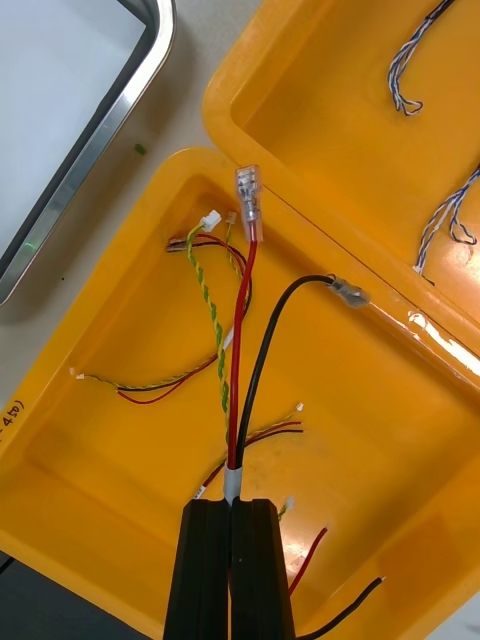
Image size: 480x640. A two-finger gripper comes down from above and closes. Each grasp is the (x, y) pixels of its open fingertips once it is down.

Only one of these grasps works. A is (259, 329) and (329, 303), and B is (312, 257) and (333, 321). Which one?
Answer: B

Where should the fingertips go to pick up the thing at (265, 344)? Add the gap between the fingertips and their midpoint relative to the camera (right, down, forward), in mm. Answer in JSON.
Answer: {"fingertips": [[207, 347], [384, 283]], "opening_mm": 84, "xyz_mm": [28, -1, 177]}

